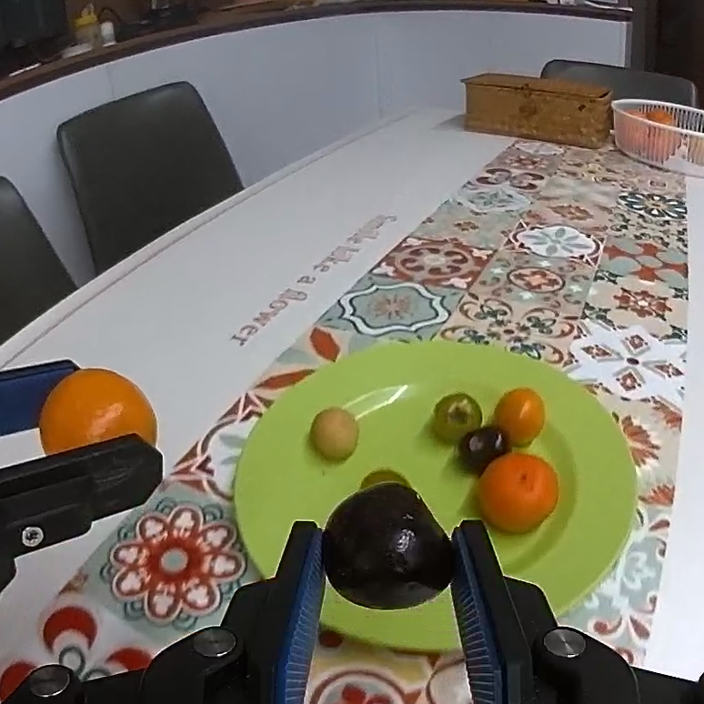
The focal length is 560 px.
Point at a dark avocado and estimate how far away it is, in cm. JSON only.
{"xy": [391, 558], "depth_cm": 10.8}
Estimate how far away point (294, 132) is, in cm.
150.3
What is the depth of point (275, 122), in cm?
141.3
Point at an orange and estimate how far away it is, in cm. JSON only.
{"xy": [98, 410], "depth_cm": 12.6}
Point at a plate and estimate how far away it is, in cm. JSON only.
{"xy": [598, 524], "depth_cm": 26.1}
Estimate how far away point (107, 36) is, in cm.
116.5
